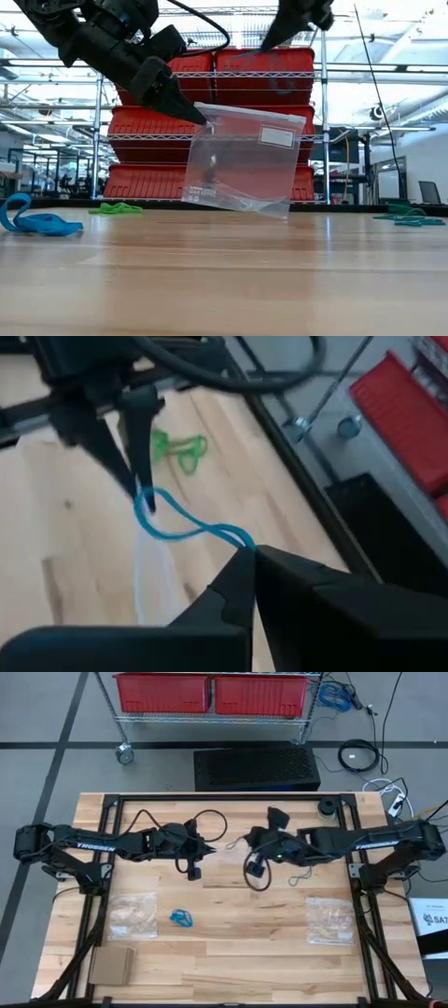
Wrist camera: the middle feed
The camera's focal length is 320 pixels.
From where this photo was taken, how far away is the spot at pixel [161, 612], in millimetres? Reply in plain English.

The spot at pixel [161, 612] has a depth from the camera of 339 millimetres.

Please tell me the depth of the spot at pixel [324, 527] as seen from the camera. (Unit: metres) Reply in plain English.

The spot at pixel [324, 527] has a depth from the camera of 0.477 metres.

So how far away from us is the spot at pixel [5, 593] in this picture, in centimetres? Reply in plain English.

In camera coordinates, the spot at pixel [5, 593] has a depth of 30.2 centimetres.

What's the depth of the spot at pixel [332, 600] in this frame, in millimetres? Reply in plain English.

From the lens, the spot at pixel [332, 600] is about 55 millimetres away.

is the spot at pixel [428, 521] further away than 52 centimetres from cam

Yep

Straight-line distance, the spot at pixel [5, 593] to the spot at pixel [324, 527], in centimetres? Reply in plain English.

The spot at pixel [5, 593] and the spot at pixel [324, 527] are 39.8 centimetres apart.

